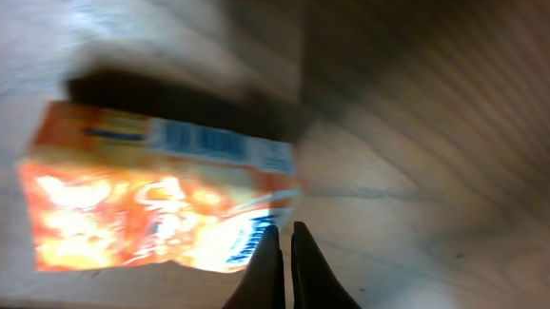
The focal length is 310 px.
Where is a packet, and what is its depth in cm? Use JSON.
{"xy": [153, 189], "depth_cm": 8.0}
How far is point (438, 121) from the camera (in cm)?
12.0
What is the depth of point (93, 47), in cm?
8.0
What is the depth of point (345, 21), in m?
0.09
